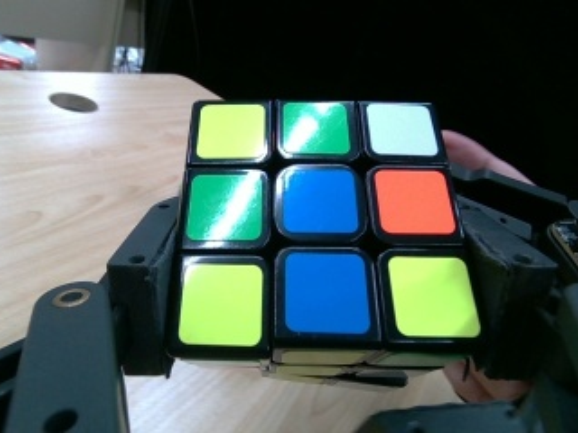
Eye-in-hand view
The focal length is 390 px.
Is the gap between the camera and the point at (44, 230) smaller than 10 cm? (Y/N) N
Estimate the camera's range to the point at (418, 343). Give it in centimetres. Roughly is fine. 7 cm
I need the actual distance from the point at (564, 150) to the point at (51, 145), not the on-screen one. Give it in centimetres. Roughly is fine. 112 cm
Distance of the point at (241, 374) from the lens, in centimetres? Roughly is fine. 22 cm
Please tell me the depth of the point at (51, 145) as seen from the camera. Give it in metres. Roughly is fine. 0.34 m
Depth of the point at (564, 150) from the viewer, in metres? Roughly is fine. 1.01 m
